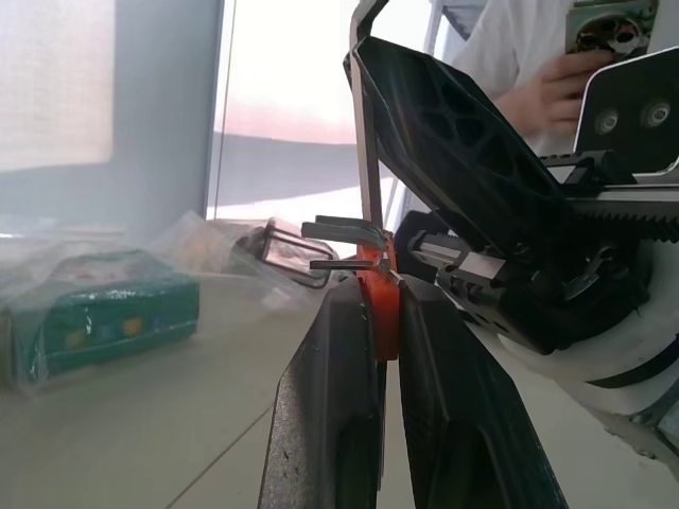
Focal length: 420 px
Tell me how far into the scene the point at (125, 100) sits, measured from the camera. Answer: 80.9 centimeters
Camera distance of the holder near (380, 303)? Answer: 8.8 centimeters
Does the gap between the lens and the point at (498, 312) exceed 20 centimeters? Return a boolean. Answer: false
